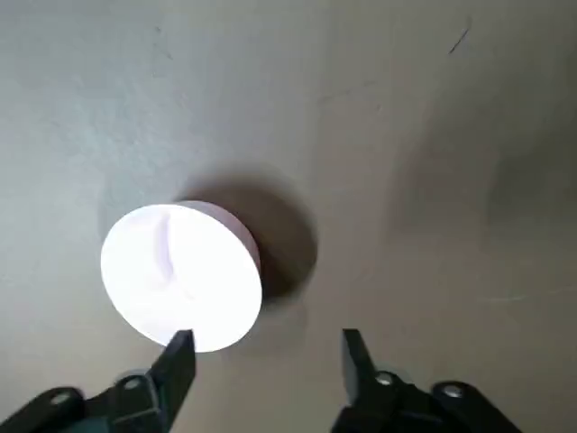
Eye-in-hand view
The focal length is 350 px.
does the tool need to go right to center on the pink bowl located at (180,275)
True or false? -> false
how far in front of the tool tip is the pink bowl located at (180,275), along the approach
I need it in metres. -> 0.142 metres
